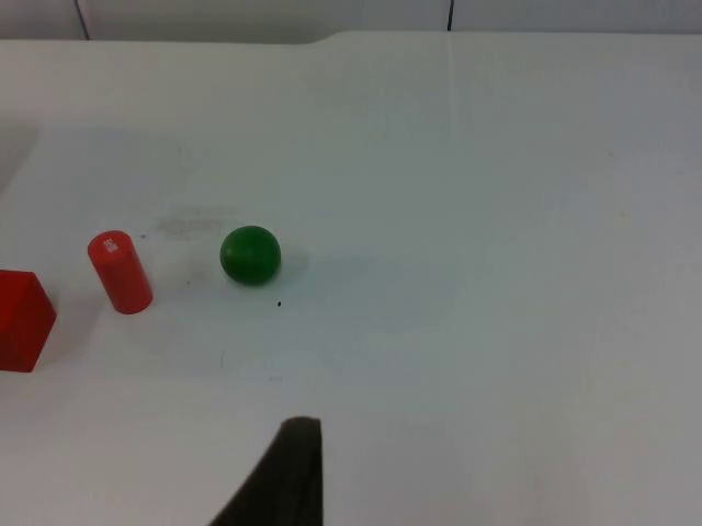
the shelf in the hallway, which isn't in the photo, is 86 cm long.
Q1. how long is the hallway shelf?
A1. the hallway shelf is 86 cm long.

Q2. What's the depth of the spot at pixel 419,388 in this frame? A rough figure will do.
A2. 17 in

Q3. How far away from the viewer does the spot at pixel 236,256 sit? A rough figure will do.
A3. 19 in

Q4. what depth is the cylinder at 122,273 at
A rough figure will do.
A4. 18 in

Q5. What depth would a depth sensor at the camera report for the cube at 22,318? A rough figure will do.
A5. 17 in

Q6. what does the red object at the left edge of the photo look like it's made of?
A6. painted wood or plastic

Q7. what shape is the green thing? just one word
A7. sphere

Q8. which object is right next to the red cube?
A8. the red cylinder

